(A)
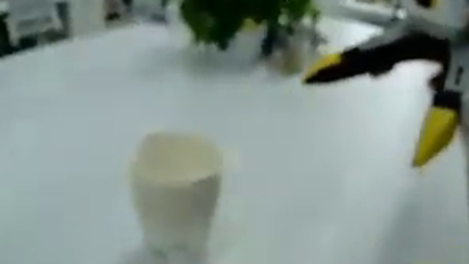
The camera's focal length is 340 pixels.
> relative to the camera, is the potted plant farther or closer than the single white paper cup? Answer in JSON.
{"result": "farther"}
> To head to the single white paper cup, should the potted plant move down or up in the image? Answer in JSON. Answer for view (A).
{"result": "down"}
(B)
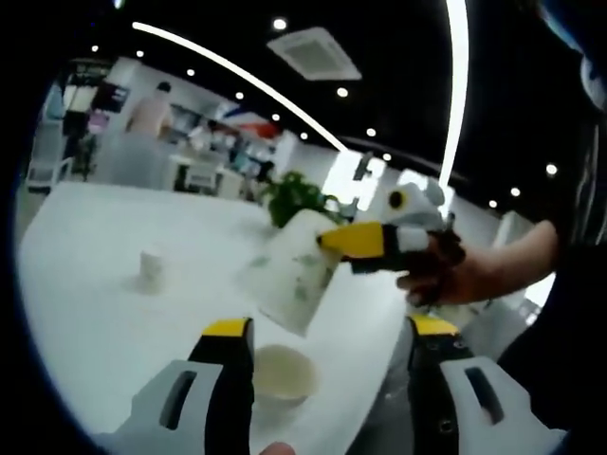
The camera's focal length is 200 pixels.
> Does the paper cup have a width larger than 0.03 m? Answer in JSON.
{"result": true}
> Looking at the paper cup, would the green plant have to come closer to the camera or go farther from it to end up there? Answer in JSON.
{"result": "closer"}
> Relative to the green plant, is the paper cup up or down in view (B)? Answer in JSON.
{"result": "down"}
